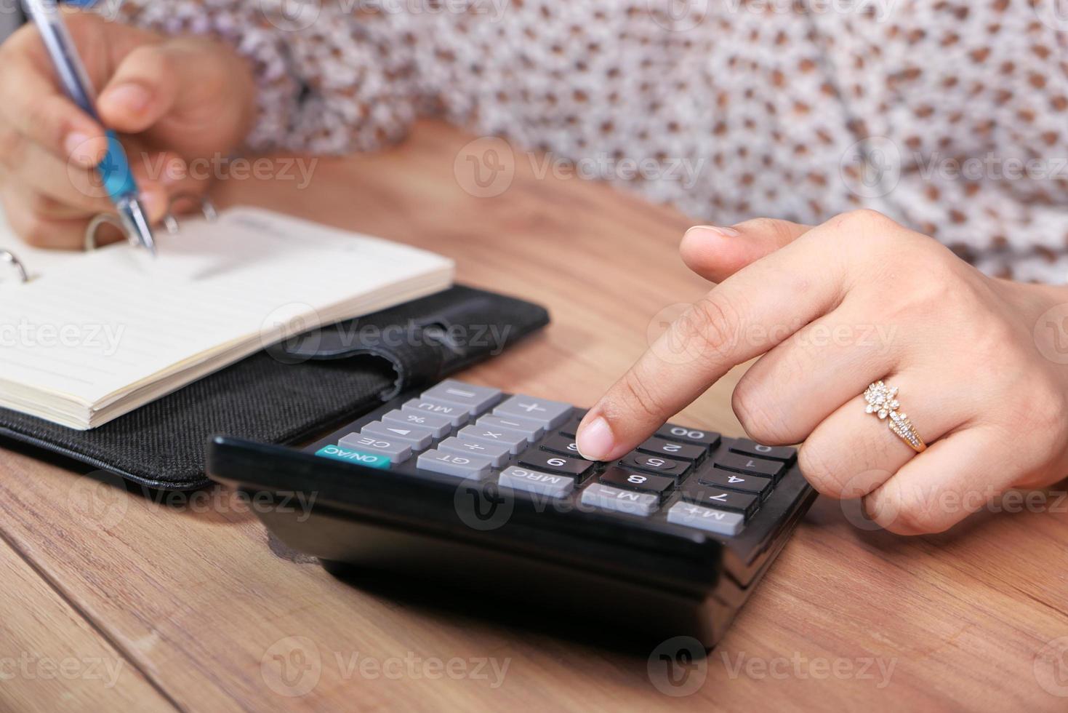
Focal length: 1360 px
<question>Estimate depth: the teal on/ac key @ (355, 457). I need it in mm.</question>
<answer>357 millimetres</answer>
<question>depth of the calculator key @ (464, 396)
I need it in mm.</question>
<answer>404 millimetres</answer>
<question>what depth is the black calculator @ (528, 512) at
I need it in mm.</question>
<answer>313 millimetres</answer>
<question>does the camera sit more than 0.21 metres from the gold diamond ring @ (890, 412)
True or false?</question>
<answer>True</answer>
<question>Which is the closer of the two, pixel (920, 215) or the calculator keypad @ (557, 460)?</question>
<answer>The calculator keypad @ (557, 460)</answer>
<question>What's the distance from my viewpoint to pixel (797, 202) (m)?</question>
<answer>0.593 metres</answer>
